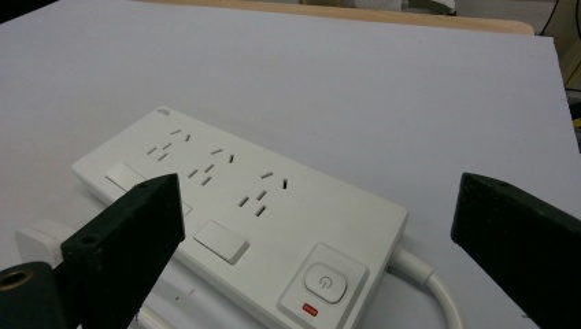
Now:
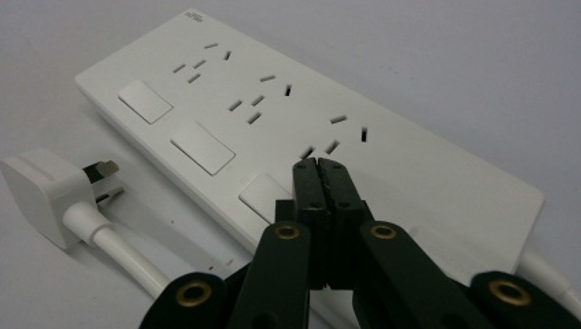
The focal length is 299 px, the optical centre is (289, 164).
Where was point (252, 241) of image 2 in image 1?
[206, 270]
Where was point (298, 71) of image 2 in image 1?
[239, 144]
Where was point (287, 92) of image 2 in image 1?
[230, 160]
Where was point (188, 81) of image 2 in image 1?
[158, 159]
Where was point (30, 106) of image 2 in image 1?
[34, 191]
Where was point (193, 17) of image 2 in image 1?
[163, 112]
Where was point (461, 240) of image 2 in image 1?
[348, 248]
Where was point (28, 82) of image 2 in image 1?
[32, 173]
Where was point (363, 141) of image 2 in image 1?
[284, 189]
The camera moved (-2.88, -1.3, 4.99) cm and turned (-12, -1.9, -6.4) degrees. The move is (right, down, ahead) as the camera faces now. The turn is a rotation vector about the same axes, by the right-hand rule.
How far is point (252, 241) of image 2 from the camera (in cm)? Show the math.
Match in image 1: (206, 270)
Lens distortion: small
Without the rotation = (206, 270) rotated by (12, 1.9, 6.4) degrees = (213, 194)
Disparity in y = 194 - 241 = -47 px
Pixels from centre = 194 - 164 = 30 px
Depth = (focal length × move down - pixels from centre × move ahead) / disparity = (299 × (-1.3) - 30 × 4.99) / (-47) = (-388.7 - 149.7) / (-47) = -538.4 / (-47) = 11.5 cm
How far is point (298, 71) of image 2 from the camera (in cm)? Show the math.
Match in image 1: (239, 144)
Lens distortion: small
Without the rotation = (239, 144) rotated by (12, 1.9, 6.4) degrees = (254, 74)
Disparity in x = 254 - 298 = -44 px
Pixels from centre = 254 - 289 = -35 px
Depth = (focal length × move right - pixels from centre × move ahead) / disparity = (299 × (-2.88) - (-35) × 4.99) / (-44) = (-861.12 - (-174.65)) / (-44) = -686.47 / (-44) = 15.6 cm
